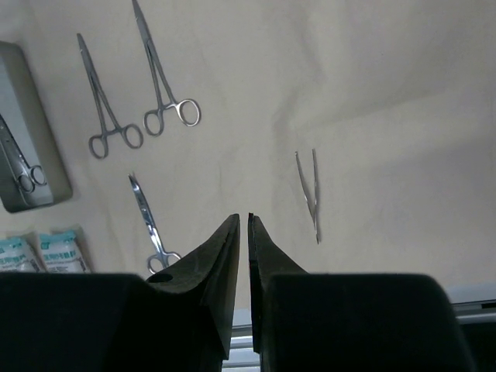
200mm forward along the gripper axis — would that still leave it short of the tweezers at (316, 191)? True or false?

false

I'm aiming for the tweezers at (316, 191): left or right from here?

right

